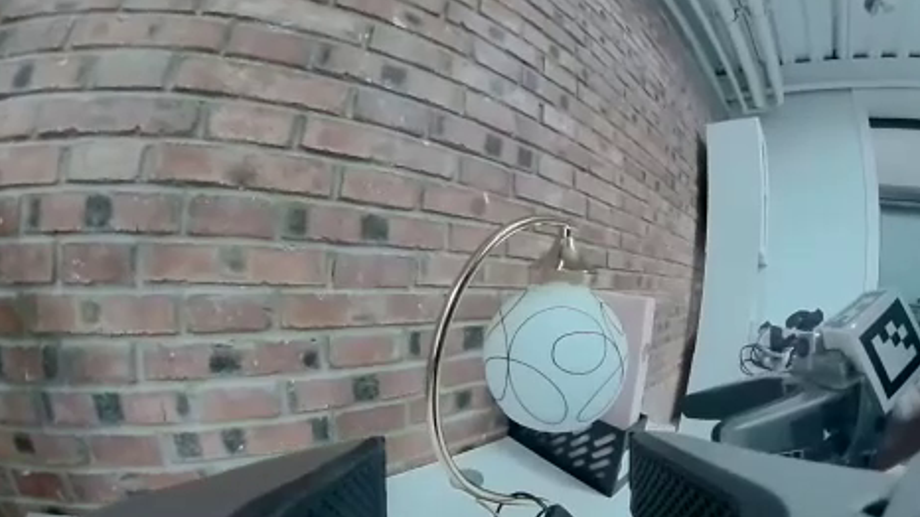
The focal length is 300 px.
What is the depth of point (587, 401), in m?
0.21
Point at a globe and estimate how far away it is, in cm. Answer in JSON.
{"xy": [553, 348], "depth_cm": 21.2}
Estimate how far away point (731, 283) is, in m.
1.15
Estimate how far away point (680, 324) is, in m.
1.28
